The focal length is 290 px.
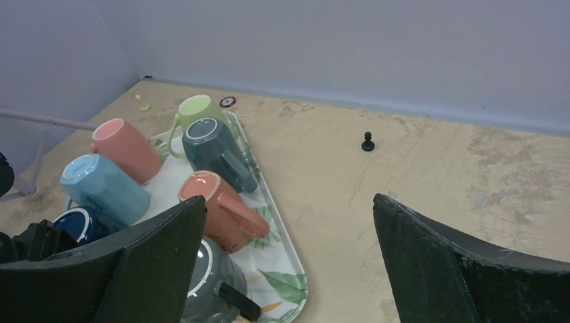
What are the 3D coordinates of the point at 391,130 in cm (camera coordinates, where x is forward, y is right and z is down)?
(50.5, 17.5, -6.1)

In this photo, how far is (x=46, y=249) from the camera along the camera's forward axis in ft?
0.944

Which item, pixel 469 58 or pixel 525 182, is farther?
pixel 469 58

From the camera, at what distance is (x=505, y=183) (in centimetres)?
39.2

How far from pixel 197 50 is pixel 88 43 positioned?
0.313m

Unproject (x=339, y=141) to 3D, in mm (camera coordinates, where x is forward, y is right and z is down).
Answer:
(512, 86, -42)

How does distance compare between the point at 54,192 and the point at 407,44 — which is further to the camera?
the point at 54,192

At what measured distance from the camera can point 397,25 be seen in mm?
455

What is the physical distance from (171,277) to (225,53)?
2.109 feet

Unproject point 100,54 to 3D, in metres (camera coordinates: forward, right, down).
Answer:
(0.786, -0.518, -0.303)

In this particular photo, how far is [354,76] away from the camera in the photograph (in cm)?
55.5

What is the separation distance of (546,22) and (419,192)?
269mm

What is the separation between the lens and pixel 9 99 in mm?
651

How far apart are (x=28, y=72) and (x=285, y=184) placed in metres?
0.673

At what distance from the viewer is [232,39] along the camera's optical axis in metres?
0.628

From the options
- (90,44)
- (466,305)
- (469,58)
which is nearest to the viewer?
(466,305)

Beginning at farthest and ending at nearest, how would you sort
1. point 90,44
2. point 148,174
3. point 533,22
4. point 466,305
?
point 90,44, point 148,174, point 533,22, point 466,305

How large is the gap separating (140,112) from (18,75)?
260mm

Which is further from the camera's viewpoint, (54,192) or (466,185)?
(54,192)

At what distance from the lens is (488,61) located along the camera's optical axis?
17.02 inches

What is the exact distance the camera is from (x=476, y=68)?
0.447 m

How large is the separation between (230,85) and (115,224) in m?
0.416

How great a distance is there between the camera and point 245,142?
538 millimetres
